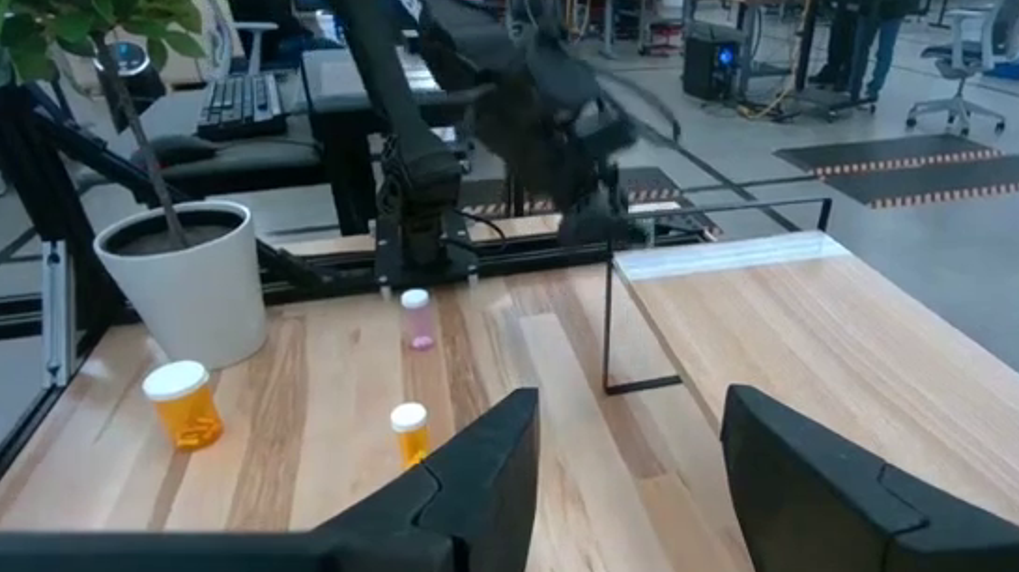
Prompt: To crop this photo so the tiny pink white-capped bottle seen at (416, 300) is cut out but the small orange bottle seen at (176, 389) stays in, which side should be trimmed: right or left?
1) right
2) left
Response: 1)

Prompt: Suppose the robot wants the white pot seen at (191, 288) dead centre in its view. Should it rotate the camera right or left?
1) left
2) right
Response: 1)

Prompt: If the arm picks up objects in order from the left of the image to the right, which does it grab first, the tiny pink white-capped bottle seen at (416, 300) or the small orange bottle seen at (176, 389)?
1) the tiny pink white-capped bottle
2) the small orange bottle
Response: 2)

